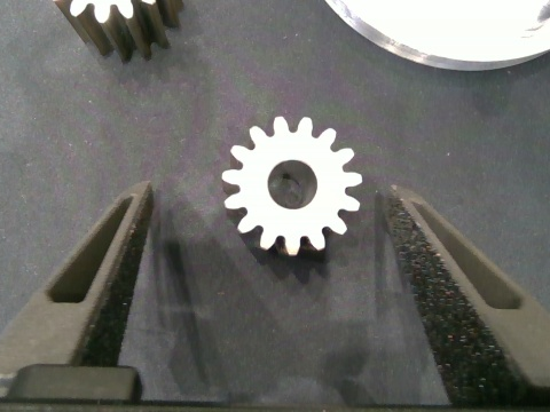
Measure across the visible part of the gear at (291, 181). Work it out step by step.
True span ~ 3.6 cm
Endpoints: (289, 254), (294, 133)
Span in pixels = sqrt((294 - 289)**2 + (254 - 133)**2) = 121 px
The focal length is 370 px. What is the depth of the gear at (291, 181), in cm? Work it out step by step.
Depth = focal length * true span / span in pixels = 370 * 3.6 / 121 = 11.0 cm
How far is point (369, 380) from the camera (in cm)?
13.1
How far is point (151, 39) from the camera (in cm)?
13.7
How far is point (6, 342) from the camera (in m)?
0.066
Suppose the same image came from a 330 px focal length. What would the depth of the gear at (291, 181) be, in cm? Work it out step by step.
Depth = focal length * true span / span in pixels = 330 * 3.6 / 121 = 9.8 cm
